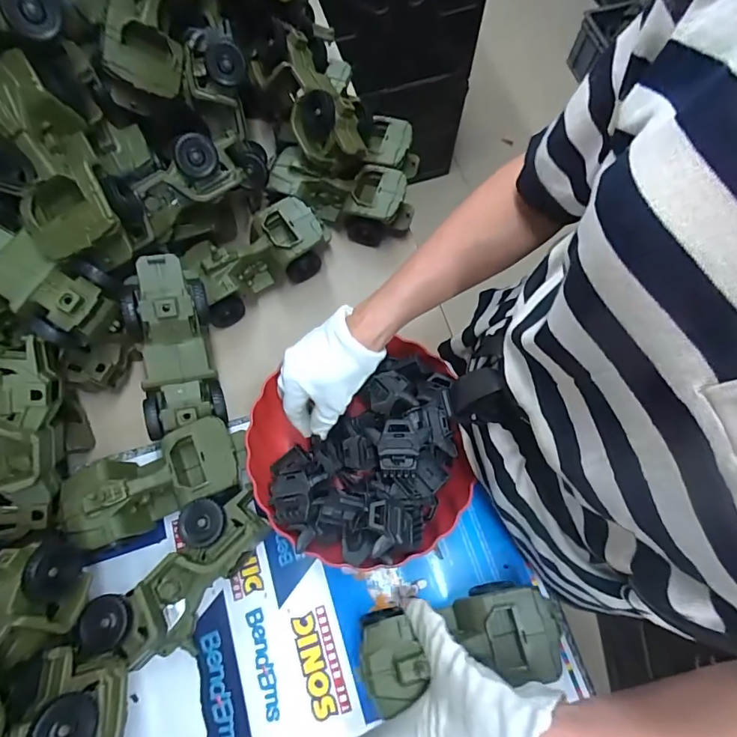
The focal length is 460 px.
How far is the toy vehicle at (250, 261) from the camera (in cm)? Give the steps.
Edges: (205, 297), (328, 231)
Real size ≈ 17.2 cm
Size in pixels = √((328 − 205)² + (297 − 231)²) = 140 px
Distance from the camera = focal length × real size / size in pixels = 460 × 17.2 / 140 = 56.5 cm
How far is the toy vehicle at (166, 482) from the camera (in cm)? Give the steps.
Edges: (60, 521), (242, 447)
Real size ≈ 20.2 cm
Size in pixels = √((242 − 60)² + (521 − 447)²) = 196 px
Distance from the camera = focal length × real size / size in pixels = 460 × 20.2 / 196 = 47.4 cm
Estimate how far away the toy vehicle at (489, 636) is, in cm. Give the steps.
Edges: (360, 669), (561, 624)
Real size ≈ 19.3 cm
Size in pixels = √((561 − 360)² + (669 − 624)²) = 206 px
Distance from the camera = focal length × real size / size in pixels = 460 × 19.3 / 206 = 43.1 cm
